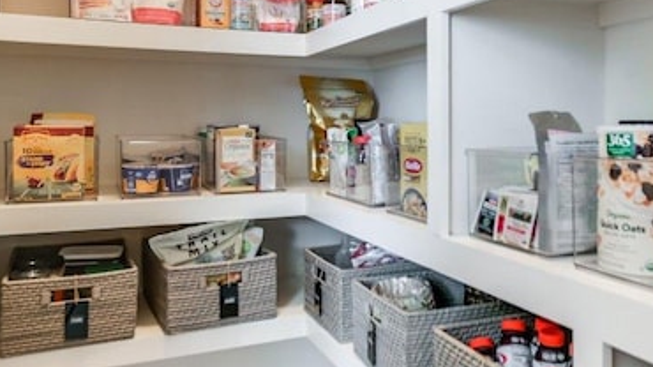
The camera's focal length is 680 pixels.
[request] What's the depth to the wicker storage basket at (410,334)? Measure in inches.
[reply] About 53.4 inches
